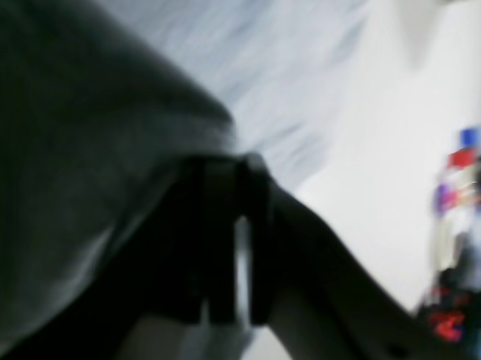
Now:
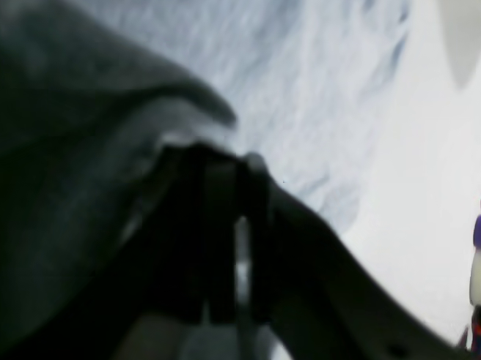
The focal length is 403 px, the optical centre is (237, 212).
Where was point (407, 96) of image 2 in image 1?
[365, 71]
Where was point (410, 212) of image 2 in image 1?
[370, 173]
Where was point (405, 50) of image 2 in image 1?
[363, 32]
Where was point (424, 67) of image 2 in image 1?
[380, 48]
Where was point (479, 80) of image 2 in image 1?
[431, 66]
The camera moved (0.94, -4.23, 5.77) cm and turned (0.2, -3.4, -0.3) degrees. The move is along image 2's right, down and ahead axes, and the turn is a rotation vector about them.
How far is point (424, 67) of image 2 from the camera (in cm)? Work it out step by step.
In image 1: (380, 48)
Lens distortion: small
With the camera's turn undone = (380, 48) rotated by (-0.2, 3.4, 0.3) degrees = (408, 47)
Shift in y = 47 - 67 = -20 px
Pixels from centre = 47 - 212 = -165 px
Depth = (focal length × move down - pixels from centre × move ahead) / shift = (403 × (-4.23) - (-165) × 5.77) / (-20) = (-1704.69 - (-952.05)) / (-20) = -752.64 / (-20) = 37.6 cm
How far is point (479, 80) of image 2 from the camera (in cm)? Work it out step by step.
In image 1: (431, 66)
Lens distortion: small
With the camera's turn undone = (431, 66) rotated by (-0.2, 3.4, 0.3) degrees = (462, 64)
Shift in x = 462 - 479 = -17 px
Pixels from centre = 462 - 237 = 225 px
Depth = (focal length × move right - pixels from centre × move ahead) / shift = (403 × 0.94 - 225 × 5.77) / (-17) = (378.82 - 1298.25) / (-17) = -919.43 / (-17) = 54.1 cm
